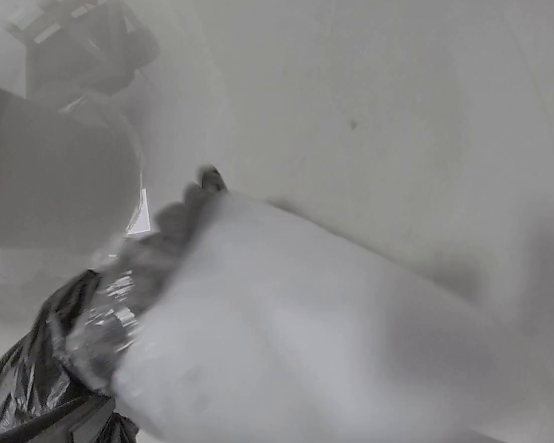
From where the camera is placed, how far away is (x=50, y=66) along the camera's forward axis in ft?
0.516

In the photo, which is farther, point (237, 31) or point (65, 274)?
point (237, 31)

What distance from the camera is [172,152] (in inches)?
6.46

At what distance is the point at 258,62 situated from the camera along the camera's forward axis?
16.7 centimetres

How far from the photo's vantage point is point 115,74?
16.2 cm

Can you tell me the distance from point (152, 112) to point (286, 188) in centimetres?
10.7

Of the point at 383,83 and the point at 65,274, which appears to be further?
the point at 383,83

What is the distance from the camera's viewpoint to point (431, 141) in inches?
6.36

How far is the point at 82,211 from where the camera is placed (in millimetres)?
148

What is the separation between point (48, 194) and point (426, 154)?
255mm

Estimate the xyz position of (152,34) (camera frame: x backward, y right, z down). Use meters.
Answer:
(-0.164, -0.085, -0.144)

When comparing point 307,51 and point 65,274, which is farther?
point 307,51

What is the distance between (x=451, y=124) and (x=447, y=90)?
2.5 centimetres

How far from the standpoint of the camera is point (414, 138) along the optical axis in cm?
16.2

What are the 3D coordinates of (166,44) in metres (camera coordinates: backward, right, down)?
(-0.165, -0.074, -0.133)

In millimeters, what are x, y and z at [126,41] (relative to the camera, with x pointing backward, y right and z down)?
(-162, -107, -144)

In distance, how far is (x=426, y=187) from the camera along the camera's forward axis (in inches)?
6.27

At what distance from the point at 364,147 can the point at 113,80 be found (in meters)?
0.181

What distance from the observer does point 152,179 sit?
0.163 metres

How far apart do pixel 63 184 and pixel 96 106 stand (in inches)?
2.44

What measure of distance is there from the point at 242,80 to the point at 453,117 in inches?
5.65
